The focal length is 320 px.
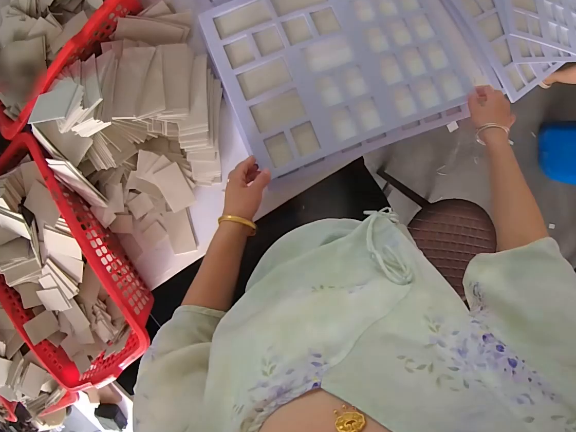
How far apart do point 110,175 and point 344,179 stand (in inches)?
19.60

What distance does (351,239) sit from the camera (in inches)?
15.33

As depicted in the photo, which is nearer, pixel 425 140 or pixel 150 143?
pixel 150 143

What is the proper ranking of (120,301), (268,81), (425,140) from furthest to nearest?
(425,140), (268,81), (120,301)

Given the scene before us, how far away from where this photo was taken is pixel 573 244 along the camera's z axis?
1333 millimetres

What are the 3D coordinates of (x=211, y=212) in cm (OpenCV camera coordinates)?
(-15.0, -0.8, 61.0)

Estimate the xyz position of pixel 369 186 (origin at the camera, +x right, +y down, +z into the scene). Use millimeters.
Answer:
(184, -67, 703)

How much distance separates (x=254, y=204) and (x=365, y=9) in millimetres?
415

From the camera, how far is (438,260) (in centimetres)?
57.1

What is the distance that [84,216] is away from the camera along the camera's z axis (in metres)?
0.528

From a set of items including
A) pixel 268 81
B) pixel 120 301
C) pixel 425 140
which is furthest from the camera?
pixel 425 140

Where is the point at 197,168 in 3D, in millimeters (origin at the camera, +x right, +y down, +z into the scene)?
(-169, -87, 569)

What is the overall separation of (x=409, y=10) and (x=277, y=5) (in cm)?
25.1

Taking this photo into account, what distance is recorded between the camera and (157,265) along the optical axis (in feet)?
2.069

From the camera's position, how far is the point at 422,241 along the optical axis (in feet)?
2.540

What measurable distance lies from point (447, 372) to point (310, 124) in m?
0.449

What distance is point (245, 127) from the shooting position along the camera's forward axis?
0.532 metres

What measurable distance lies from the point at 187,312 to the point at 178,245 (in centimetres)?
24.1

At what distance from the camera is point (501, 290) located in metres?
0.291

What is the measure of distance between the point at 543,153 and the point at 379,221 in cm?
133.8

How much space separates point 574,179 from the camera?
3.257 ft

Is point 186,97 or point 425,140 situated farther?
point 425,140
